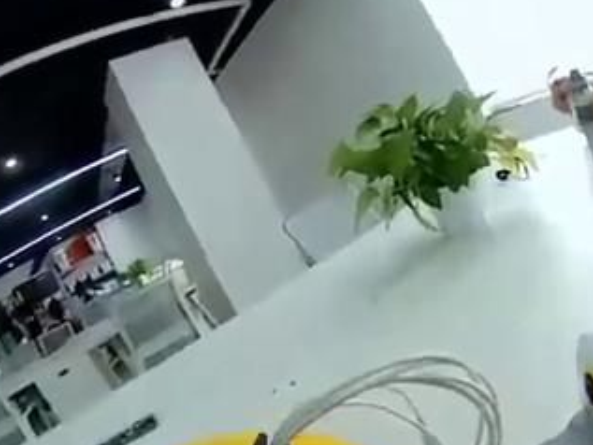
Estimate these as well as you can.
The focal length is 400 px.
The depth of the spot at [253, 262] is 2970 millimeters.
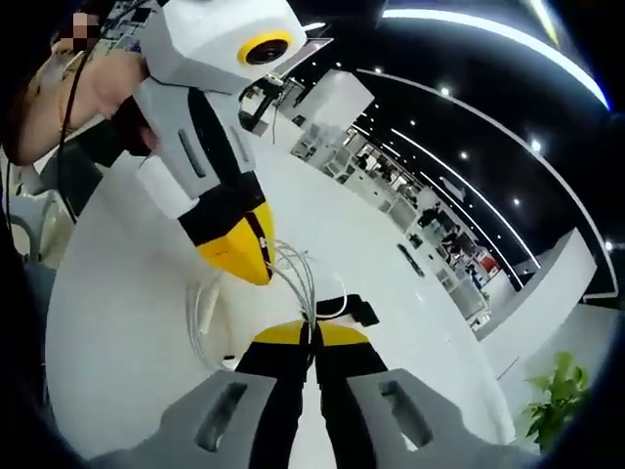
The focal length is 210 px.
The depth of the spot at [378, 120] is 4591 millimeters.
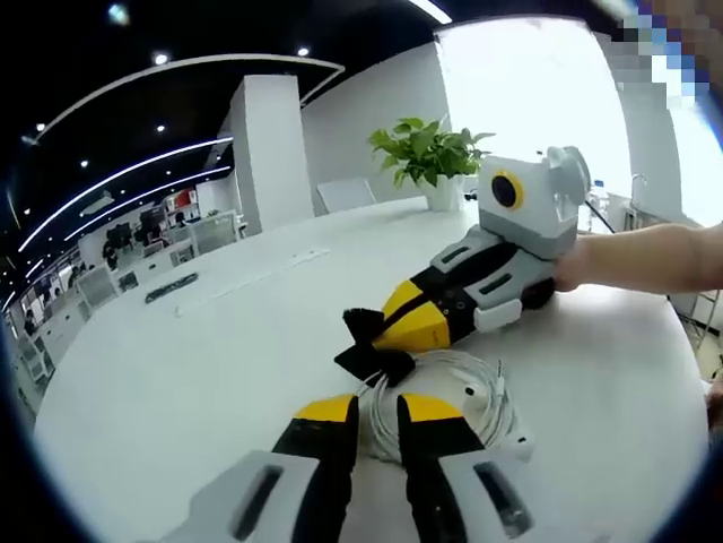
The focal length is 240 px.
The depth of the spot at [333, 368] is 160 millimeters.
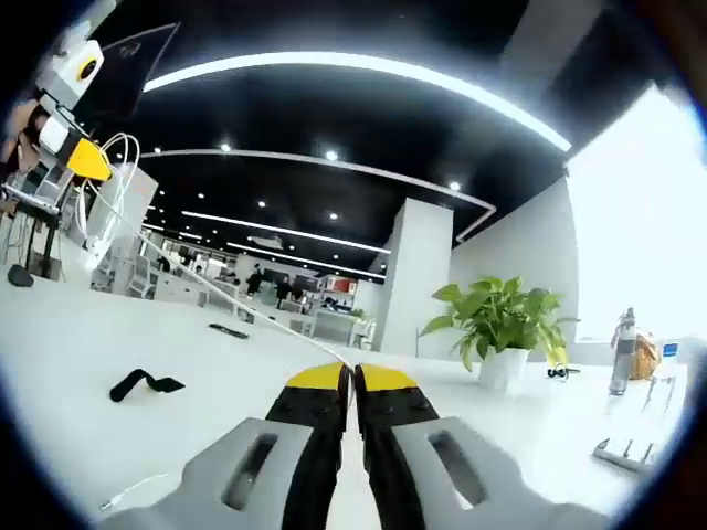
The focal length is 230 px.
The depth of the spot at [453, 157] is 2224 millimeters.
